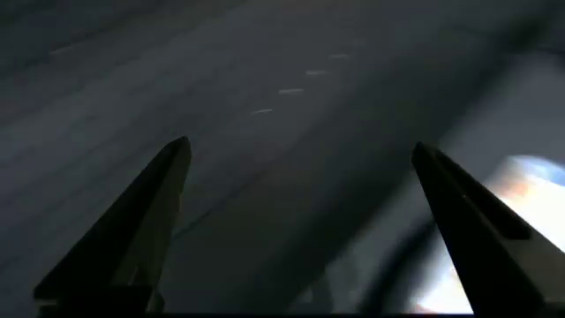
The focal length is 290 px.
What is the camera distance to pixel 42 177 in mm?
246

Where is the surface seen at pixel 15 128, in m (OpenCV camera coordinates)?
(-0.205, -0.027, 0.220)

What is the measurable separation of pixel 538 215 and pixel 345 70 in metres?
0.329

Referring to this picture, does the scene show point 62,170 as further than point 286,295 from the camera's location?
No

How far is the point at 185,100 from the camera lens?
0.991 feet

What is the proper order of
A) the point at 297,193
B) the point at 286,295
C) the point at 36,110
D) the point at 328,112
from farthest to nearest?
the point at 328,112 → the point at 297,193 → the point at 286,295 → the point at 36,110

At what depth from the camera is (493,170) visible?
33.9 centimetres

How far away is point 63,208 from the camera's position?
26.6 centimetres

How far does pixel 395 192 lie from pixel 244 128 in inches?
8.05

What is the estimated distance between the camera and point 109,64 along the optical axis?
0.242 m

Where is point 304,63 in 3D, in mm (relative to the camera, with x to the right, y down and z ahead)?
(30, -136, 392)

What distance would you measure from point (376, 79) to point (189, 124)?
13.11 inches

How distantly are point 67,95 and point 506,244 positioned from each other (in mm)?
291

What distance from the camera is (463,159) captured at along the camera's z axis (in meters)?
0.357

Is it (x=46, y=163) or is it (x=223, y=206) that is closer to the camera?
(x=46, y=163)

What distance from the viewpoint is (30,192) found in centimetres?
24.4

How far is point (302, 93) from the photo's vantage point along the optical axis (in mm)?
418

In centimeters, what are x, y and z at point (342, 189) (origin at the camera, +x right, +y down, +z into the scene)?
(7.8, 3.4, 36.9)

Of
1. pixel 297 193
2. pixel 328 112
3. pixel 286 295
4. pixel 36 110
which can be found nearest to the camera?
pixel 36 110

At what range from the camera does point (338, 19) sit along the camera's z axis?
15.74 inches

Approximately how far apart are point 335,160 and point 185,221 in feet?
0.695

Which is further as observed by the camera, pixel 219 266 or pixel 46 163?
pixel 219 266

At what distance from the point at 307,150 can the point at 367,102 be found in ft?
0.437
